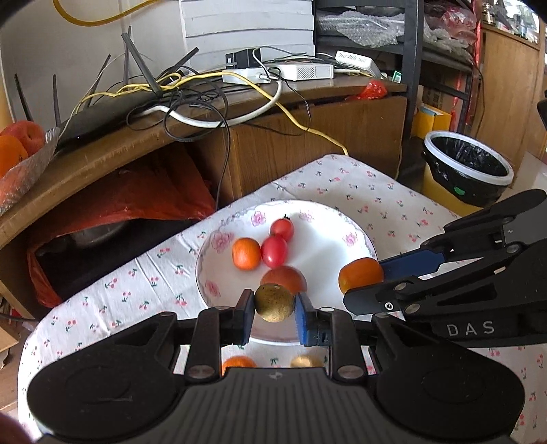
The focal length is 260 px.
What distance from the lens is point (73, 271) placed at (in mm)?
309

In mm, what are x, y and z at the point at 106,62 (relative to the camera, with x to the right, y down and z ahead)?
(-389, -404, 385)

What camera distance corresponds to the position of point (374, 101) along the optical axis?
1.390 feet

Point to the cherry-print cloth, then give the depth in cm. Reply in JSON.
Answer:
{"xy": [392, 202], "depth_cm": 34.7}

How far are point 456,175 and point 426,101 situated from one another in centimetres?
83.0

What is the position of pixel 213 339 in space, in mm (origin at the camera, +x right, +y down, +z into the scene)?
(-20, 34, 79)

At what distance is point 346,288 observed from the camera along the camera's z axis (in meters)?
0.163

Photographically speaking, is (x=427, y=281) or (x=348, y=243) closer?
(x=427, y=281)

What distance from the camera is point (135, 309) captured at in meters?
0.243

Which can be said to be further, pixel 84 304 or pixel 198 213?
pixel 198 213

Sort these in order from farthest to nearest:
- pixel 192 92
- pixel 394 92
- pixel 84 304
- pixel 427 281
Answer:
1. pixel 394 92
2. pixel 192 92
3. pixel 84 304
4. pixel 427 281

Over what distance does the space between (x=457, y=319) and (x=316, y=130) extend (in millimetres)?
349

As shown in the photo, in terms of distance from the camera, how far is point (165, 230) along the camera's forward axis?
14.68 inches

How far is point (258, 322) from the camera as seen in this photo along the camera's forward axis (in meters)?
0.221

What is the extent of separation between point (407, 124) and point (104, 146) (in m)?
0.652

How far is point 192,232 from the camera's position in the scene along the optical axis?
31.9 cm

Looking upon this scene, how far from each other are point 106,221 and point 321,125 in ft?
1.206

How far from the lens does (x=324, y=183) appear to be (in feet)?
1.260
